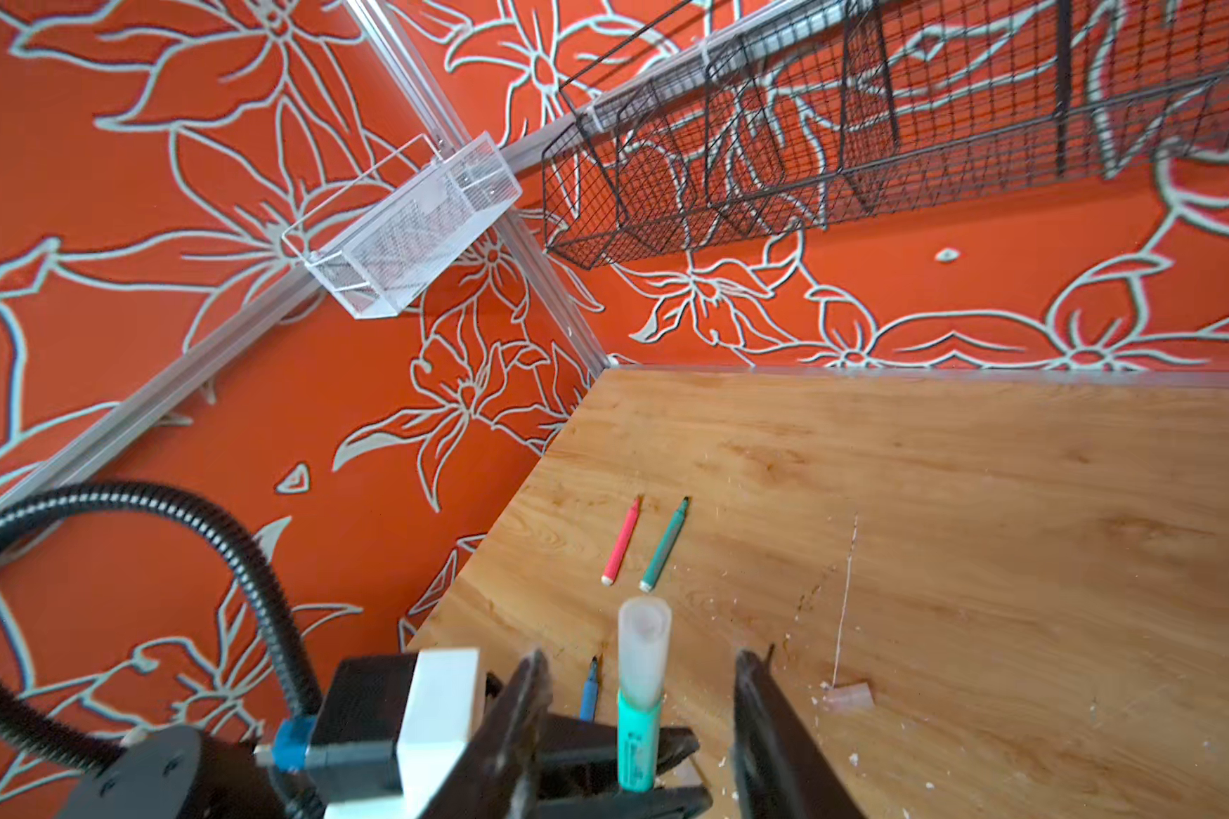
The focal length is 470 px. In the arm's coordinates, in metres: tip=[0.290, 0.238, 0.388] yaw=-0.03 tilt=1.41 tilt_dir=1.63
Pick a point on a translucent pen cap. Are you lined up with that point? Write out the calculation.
Translucent pen cap: pixel (644, 650)
Spot straight below the gripper: below the picture
Offset right in the picture ≈ -0.015 m
Offset up in the picture ≈ 0.024 m
Picture right, in the arm's axes = (cos(yaw), sin(yaw)) = (cos(-0.03), sin(-0.03)) = (1.000, -0.030)
Picture up, in the arm's axes = (-sin(yaw), cos(yaw)) = (0.030, 1.000)
Move = offset right × picture right + offset up × picture up = -0.015 × (1.000, -0.030) + 0.024 × (0.030, 1.000) = (-0.014, 0.024) m
Goal = tip + move = (0.290, 0.238) + (-0.014, 0.024) = (0.276, 0.262) m
Length of the move = √((-0.014)² + 0.024²) = 0.028 m
Lined up (within 0.02 m)? 0.028 ≥ 0.02, so no
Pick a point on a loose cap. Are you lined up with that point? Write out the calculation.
Loose cap: pixel (848, 694)
Spot straight below the gripper: below the picture
Offset right in the picture ≈ 0.006 m
Offset up in the picture ≈ 0.127 m
Picture right, in the arm's axes = (cos(yaw), sin(yaw)) = (cos(-0.03), sin(-0.03)) = (1.000, -0.030)
Picture up, in the arm's axes = (-sin(yaw), cos(yaw)) = (0.030, 1.000)
Move = offset right × picture right + offset up × picture up = 0.006 × (1.000, -0.030) + 0.127 × (0.030, 1.000) = (0.010, 0.127) m
Goal = tip + move = (0.290, 0.238) + (0.010, 0.127) = (0.300, 0.365) m
Length of the move = √(0.010² + 0.127²) = 0.127 m
Lined up (within 0.02 m)? 0.127 ≥ 0.02, so no
